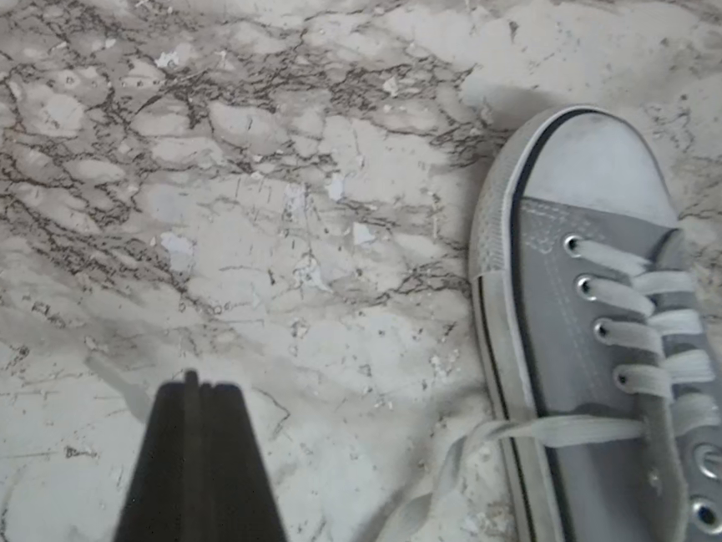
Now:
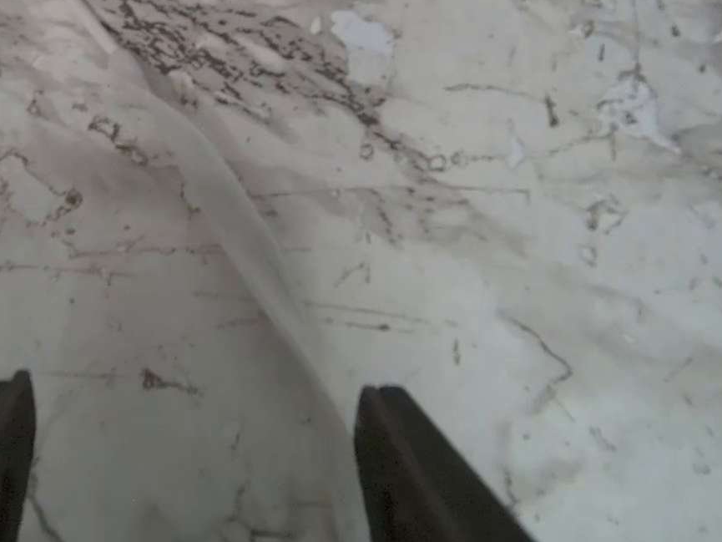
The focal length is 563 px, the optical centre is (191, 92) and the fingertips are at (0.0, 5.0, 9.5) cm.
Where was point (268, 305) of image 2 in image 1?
[134, 399]
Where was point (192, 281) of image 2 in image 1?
[92, 391]
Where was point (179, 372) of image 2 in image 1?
[86, 445]
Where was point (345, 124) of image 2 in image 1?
[170, 293]
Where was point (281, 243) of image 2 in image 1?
[140, 363]
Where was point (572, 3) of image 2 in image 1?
[278, 220]
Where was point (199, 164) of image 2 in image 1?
[95, 323]
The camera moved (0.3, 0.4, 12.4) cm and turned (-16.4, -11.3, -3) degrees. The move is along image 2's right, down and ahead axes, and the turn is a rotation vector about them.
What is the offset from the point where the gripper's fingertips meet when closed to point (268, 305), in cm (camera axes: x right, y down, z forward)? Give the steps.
Match in image 1: (134, 399)
Lens distortion: small, but non-square pixels can throw off triangulation
Depth by eye ≈ 11.7 cm
Right of the camera ≈ 1.6 cm
Down from the camera ≈ 4.1 cm
Offset = (right, down, depth) − fingertips = (1.6, 4.1, 11.7) − (0.0, 5.0, 9.5) = (1.6, -0.9, 2.2) cm
Is that point where the fingertips would close? no
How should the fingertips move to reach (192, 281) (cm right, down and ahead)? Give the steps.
Match in image 1: (92, 391)
Lens distortion: small, but non-square pixels can throw off triangulation
Depth by eye ≈ 11.8 cm
Right of the camera ≈ 0.0 cm
Down from the camera ≈ 3.7 cm
Offset = (right, down, depth) − fingertips = (0.0, 3.7, 11.8) − (0.0, 5.0, 9.5) = (0.0, -1.3, 2.3) cm
Is that point where the fingertips would close? no
